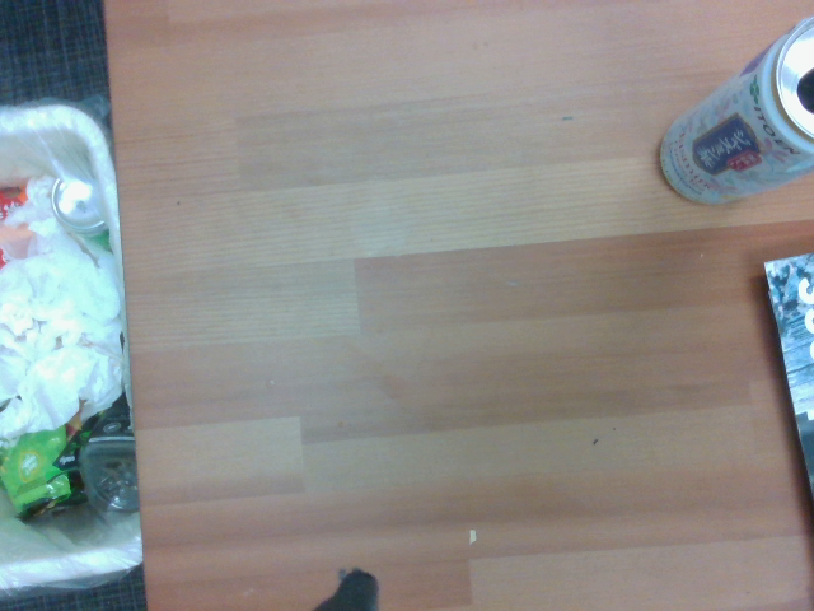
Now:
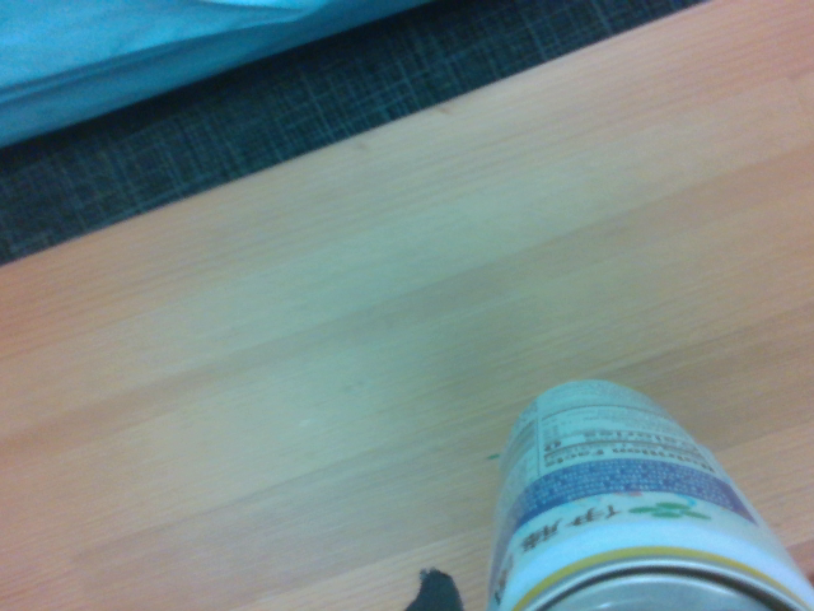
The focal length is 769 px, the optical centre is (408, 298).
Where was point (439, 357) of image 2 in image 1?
[564, 37]
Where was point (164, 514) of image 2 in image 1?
[348, 98]
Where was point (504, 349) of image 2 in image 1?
[610, 43]
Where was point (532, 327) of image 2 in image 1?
[633, 33]
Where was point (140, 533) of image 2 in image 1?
[328, 107]
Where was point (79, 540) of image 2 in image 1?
[285, 100]
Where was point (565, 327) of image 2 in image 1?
[655, 38]
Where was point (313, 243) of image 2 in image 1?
out of view
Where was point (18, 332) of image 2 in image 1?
out of view
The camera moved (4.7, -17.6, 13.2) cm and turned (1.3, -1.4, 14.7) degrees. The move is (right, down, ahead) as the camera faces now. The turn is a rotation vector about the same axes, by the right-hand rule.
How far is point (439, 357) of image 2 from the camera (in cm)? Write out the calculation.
Match in image 1: (564, 37)
Lens distortion: small
With the camera's turn undone = (564, 37) rotated by (-1.3, 1.4, -14.7) degrees = (513, 22)
Disparity in y = 22 - 357 = -335 px
Pixels from centre = 22 - 298 = -276 px
Depth = (focal length * move down - pixels from centre * move ahead) / disparity = (769 * (-17.6) - (-276) * 13.2) / (-335) = (-13534.4 - (-3643.2)) / (-335) = -9891.2 / (-335) = 29.5 cm
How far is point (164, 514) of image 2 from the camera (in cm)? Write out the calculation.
Match in image 1: (348, 98)
Lens distortion: small
With the camera's turn undone = (348, 98) rotated by (-1.3, 1.4, -14.7) degrees = (321, 136)
Disparity in y = 136 - 514 = -378 px
Pixels from centre = 136 - 298 = -162 px
Depth = (focal length * move down - pixels from centre * move ahead) / disparity = (769 * (-17.6) - (-162) * 13.2) / (-378) = (-13534.4 - (-2138.4)) / (-378) = -11396 / (-378) = 30.1 cm
